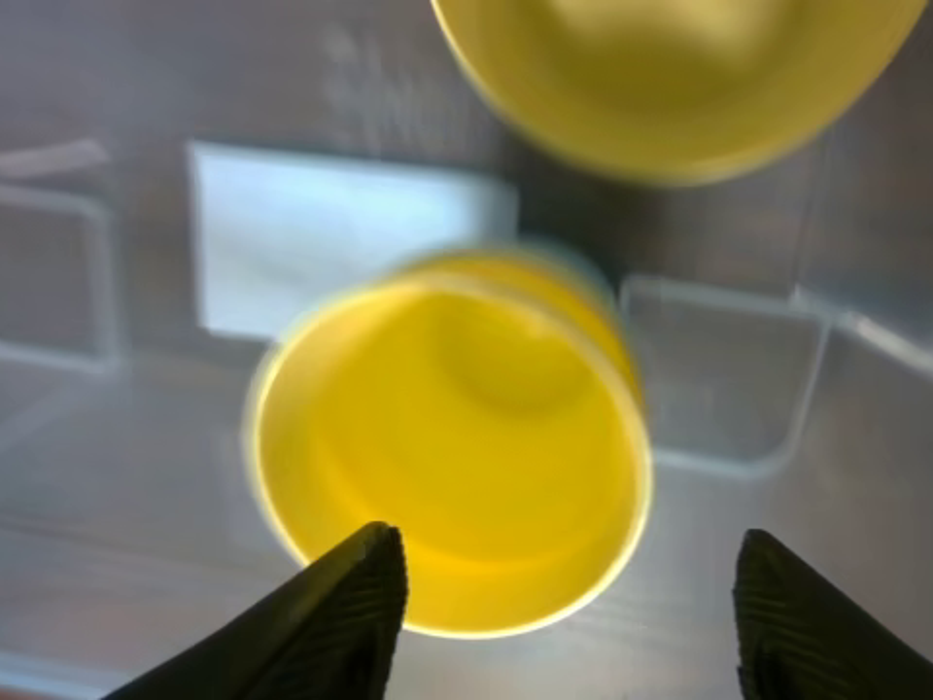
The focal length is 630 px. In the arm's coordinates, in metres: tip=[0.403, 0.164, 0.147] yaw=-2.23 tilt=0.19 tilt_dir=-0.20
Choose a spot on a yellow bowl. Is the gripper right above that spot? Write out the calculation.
Yellow bowl: pixel (669, 90)
Spot straight below the gripper: (597, 336)
Offset right in the picture ~ 0.022 m
Offset up in the picture ~ 0.086 m
Picture right, in the arm's axes = (cos(yaw), sin(yaw)) = (cos(-2.23), sin(-2.23)) = (-0.612, -0.790)
Picture up, in the arm's axes = (-sin(yaw), cos(yaw)) = (0.790, -0.612)
Move = offset right * picture right + offset up * picture up = 0.022 * (-0.612, -0.790) + 0.086 * (0.790, -0.612) = (0.054, -0.070) m
Target = tip + move = (0.403, 0.164) + (0.054, -0.070) = (0.457, 0.094) m
Length of the move = sqrt(0.054**2 + (-0.070)**2) = 0.088 m
Lined up (within 0.02 m)? 0.088 >= 0.02, so no
